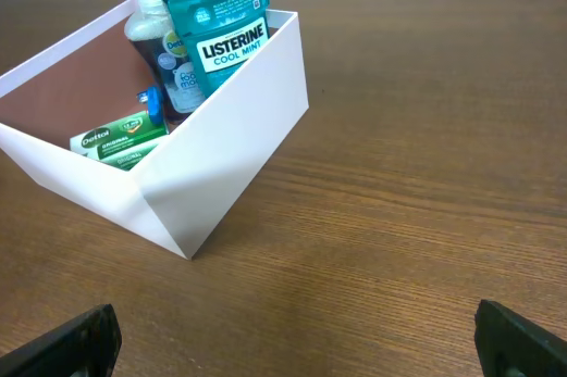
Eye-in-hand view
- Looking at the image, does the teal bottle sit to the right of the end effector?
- Nope
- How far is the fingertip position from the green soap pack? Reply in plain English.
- Measured from the fingertips, the green soap pack is 274 millimetres away.
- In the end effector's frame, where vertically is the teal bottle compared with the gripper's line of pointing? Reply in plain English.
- In the gripper frame, the vertical correction needed to align with the teal bottle is 76 millimetres up.
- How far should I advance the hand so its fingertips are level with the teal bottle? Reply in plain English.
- In the pointing direction, the distance still to close between the jaws and the teal bottle is 210 millimetres.
